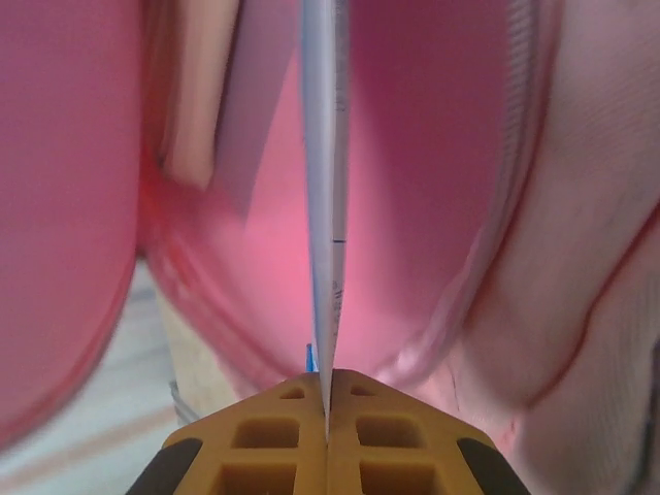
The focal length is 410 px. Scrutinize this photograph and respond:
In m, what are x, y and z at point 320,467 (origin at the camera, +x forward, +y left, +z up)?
(0.057, 0.001, -0.031)

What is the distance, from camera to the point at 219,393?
513 mm

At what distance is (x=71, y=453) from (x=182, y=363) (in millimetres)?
237

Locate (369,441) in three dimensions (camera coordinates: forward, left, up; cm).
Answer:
(7.4, -0.8, -3.6)

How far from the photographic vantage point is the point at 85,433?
0.662 meters

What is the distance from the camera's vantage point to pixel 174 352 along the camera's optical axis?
667mm

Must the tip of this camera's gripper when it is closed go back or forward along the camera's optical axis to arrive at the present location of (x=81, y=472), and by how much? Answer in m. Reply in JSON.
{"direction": "forward", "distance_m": 0.567}

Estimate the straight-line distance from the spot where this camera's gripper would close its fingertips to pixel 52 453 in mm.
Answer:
755

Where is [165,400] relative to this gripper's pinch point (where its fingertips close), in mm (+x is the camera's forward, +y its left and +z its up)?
(645, 297, -251)

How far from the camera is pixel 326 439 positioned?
0.064 metres

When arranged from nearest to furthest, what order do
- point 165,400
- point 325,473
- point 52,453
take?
point 325,473, point 52,453, point 165,400

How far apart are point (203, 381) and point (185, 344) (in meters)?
0.068

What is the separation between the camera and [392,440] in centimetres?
7.4

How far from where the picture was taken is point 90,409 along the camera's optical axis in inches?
26.18

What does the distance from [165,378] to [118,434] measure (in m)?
0.114

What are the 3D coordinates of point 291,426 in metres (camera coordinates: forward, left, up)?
(0.071, 0.006, -0.032)

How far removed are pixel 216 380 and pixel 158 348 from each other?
268 millimetres

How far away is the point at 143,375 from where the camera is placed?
0.713 meters

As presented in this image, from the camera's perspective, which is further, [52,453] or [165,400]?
[165,400]

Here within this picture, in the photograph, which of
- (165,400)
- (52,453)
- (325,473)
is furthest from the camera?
(165,400)

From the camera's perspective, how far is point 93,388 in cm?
66.6

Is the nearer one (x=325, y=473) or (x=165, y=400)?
(x=325, y=473)

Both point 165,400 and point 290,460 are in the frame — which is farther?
point 165,400

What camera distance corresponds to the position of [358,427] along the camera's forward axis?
0.071 metres

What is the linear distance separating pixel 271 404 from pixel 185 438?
1.7 cm

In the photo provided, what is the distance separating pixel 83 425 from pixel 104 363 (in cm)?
10.2
